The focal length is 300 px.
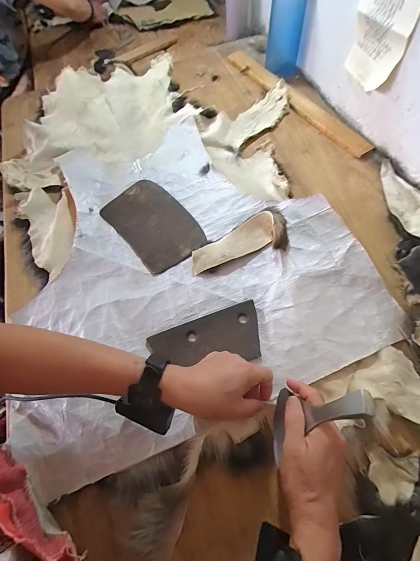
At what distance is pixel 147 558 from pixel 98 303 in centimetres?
33.2

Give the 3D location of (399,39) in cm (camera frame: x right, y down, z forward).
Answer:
(32.0, -40.5, 50.5)

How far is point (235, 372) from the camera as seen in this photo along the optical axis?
0.362 m

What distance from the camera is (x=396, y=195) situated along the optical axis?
0.577 metres

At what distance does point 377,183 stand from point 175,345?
51.4 cm

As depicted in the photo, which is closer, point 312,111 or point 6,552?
point 6,552

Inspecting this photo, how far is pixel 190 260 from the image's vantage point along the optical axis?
1.740ft

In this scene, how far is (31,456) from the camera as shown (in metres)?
0.393

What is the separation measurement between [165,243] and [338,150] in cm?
43.1

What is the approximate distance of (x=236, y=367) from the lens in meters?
0.367

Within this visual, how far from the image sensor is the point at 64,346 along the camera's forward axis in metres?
0.332

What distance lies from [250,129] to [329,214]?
304mm

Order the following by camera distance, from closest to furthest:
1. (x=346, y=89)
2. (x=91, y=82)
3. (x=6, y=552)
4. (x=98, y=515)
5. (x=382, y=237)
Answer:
(x=6, y=552) → (x=98, y=515) → (x=382, y=237) → (x=346, y=89) → (x=91, y=82)

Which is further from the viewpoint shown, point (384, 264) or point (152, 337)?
point (384, 264)

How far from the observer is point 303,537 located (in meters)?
0.282

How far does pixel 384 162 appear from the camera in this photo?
618 millimetres

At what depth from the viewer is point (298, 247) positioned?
1.721 ft

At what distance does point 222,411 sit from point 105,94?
0.810 m

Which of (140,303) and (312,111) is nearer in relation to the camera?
(140,303)

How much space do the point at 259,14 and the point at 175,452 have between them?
47.99 inches

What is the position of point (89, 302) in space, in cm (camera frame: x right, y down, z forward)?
(-19.9, 3.6, 49.4)

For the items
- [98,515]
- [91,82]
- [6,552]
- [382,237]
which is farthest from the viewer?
[91,82]

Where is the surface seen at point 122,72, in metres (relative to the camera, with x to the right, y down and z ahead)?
(-0.229, -0.542, 0.781)
